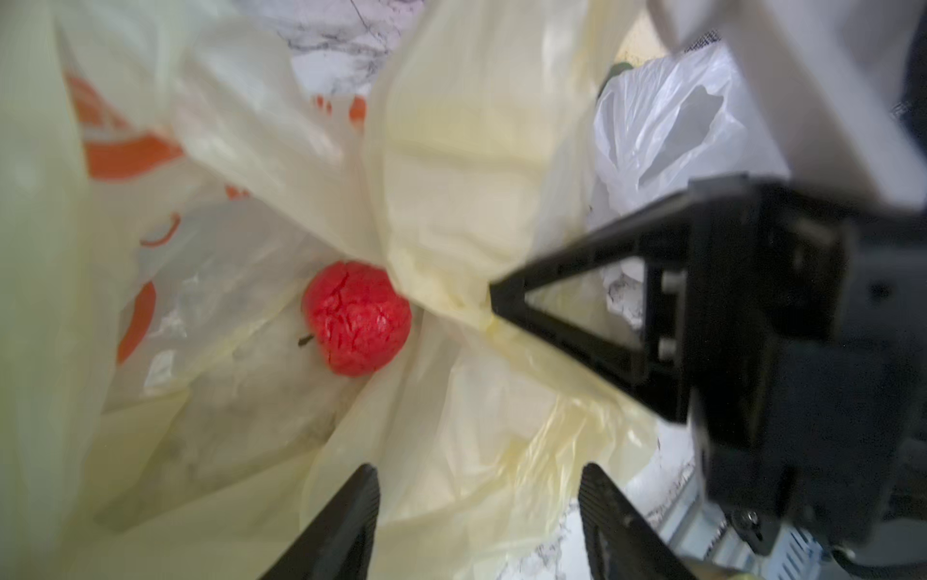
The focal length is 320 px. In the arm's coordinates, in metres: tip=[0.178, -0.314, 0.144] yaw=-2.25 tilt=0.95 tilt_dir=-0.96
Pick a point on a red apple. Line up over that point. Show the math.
Red apple: pixel (358, 318)
Going straight down, the gripper lands at: (397, 465)
Offset right in the image ~ -0.038 m
Offset up in the image ~ 0.074 m
Image right, in the arm's axes = (cos(yaw), sin(yaw)) = (cos(-2.25), sin(-2.25)) = (-0.628, -0.778)
Image up, in the arm's axes = (-sin(yaw), cos(yaw)) = (0.778, -0.628)
Move = offset right * image right + offset up * image up = -0.038 * (-0.628, -0.778) + 0.074 * (0.778, -0.628) = (0.081, -0.017) m
New position = tip + move = (0.178, -0.314) + (0.081, -0.017) = (0.259, -0.331) m
Length of the move = sqrt(0.081**2 + (-0.017)**2) = 0.083 m
Lined up to begin with (within 0.02 m)? 0.083 >= 0.02, so no
